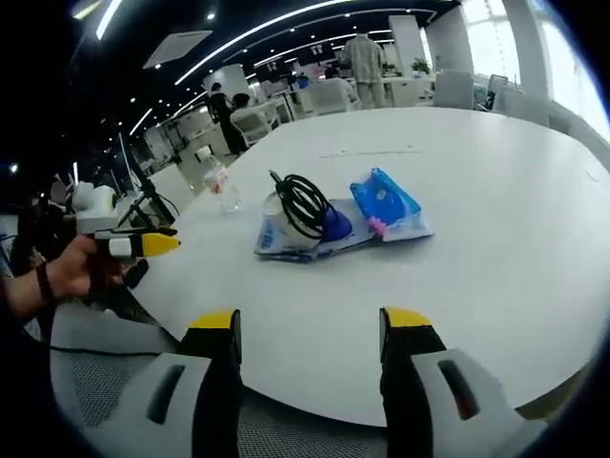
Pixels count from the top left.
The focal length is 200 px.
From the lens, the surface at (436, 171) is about 37.4 cm away.
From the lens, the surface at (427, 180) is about 35.9 cm away.
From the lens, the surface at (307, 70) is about 248.1 cm away.
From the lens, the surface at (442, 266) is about 22.1 cm away.
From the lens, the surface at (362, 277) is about 25.3 cm away.
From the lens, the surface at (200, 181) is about 329.0 cm away.
